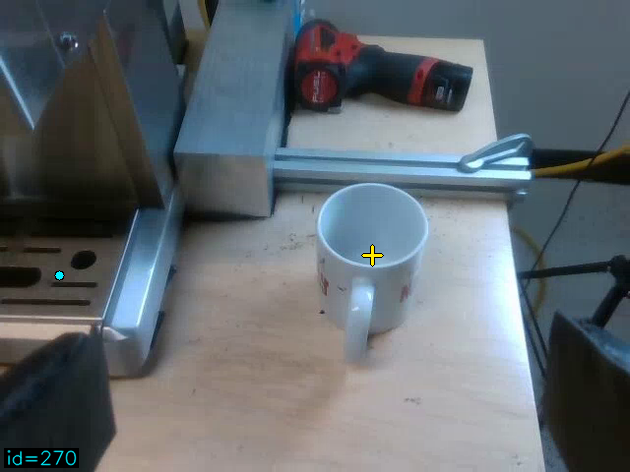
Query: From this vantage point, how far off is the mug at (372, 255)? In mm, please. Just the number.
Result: 515
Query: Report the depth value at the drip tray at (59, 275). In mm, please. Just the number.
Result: 455
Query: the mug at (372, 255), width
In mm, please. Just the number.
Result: 74
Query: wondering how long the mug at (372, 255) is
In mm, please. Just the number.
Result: 120
